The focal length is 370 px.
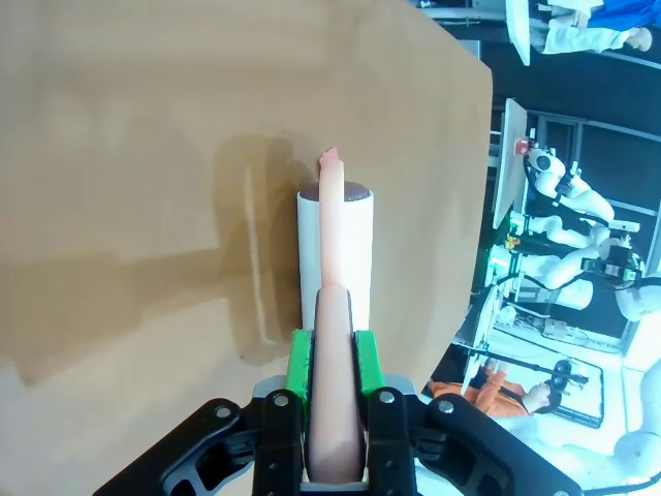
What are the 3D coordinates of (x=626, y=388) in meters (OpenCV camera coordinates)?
(3.378, 1.531, 3.106)

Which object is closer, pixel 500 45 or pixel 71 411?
pixel 71 411

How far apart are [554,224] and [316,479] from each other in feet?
8.543

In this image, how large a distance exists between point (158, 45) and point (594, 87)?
4654 mm

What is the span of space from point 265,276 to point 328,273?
0.051m

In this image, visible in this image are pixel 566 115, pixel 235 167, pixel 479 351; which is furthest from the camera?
pixel 566 115

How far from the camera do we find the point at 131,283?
0.436ft

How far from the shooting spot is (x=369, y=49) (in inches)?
9.81

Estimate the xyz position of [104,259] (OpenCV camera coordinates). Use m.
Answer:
(-0.083, 0.002, 0.121)

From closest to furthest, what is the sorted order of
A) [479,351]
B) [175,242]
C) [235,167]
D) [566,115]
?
[175,242]
[235,167]
[479,351]
[566,115]

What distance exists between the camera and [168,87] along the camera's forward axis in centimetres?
12.8

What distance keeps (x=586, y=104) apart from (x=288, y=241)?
4566 millimetres

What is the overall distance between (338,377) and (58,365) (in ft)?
0.342

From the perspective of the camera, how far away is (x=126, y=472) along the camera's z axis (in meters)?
0.071

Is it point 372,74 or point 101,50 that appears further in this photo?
point 372,74

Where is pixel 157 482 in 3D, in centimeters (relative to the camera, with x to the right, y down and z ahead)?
(-4.2, 5.5, 7.1)

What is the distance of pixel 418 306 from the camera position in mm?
484

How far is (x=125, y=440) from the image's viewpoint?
138mm

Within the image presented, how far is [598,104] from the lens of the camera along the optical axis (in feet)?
10.510

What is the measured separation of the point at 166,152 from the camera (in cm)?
13.5

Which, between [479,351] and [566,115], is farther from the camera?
[566,115]

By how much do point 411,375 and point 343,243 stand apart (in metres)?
0.435

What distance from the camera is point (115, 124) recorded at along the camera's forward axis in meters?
0.113
